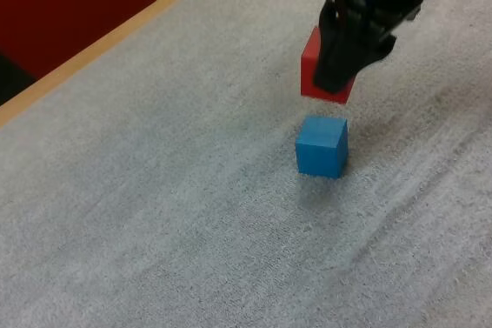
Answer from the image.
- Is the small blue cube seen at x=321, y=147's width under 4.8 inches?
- yes
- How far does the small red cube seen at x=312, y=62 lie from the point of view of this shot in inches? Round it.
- 16 inches
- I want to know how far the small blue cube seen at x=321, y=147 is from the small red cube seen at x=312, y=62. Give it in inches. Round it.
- 4 inches
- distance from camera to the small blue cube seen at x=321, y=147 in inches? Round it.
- 18 inches
